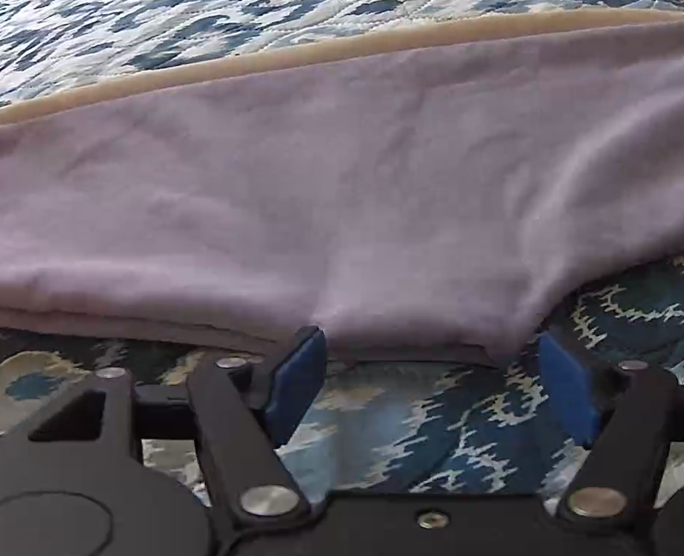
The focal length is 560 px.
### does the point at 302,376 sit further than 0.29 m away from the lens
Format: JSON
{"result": false}

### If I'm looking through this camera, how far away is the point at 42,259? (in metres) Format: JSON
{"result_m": 0.211}

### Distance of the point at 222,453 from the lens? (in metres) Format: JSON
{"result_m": 0.075}

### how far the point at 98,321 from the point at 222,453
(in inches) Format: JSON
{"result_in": 5.5}

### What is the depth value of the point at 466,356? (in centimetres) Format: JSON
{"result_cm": 17.3}

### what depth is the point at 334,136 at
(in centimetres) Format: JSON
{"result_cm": 24.8}

